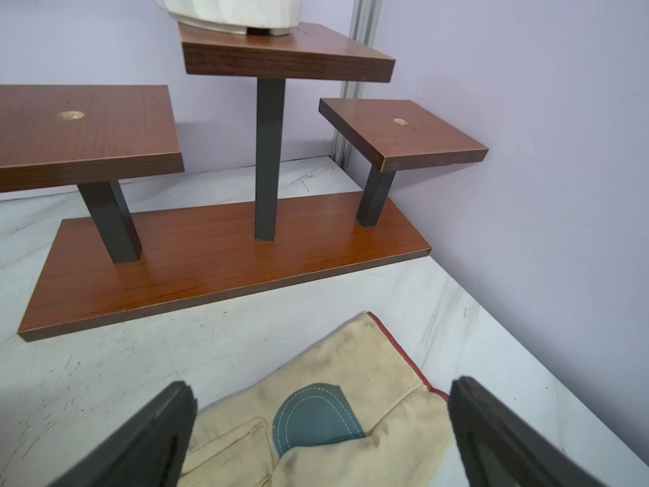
- Which way should the end effector shift to line up with the cream work glove at [339, 371], left or right?
- Right
- How far past the fingertips, in the pointing direction, is the cream work glove at [339, 371] (centimetres)?
- 12.4 cm
